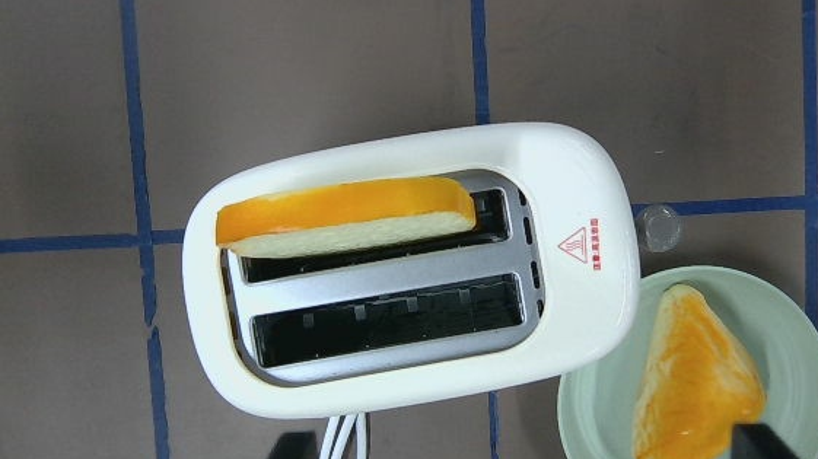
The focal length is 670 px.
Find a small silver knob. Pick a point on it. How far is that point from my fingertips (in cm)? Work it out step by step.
Where the fingertips would meet: at (521, 445), depth ≈ 16.0 cm
Small silver knob: at (662, 228), depth ≈ 35.1 cm
Forward = object depth - fingertip depth = 35.1 - 16.0 = 19.1 cm
Right of the fingertips ≈ 8.7 cm
Down from the fingertips ≈ -4.1 cm
Total distance = √(forward² + right² + down²) = √(19.1² + 8.7² + (-4.1)²) = 21.4 cm
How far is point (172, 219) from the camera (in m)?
0.482
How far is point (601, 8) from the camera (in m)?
0.483
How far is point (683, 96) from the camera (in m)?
0.491
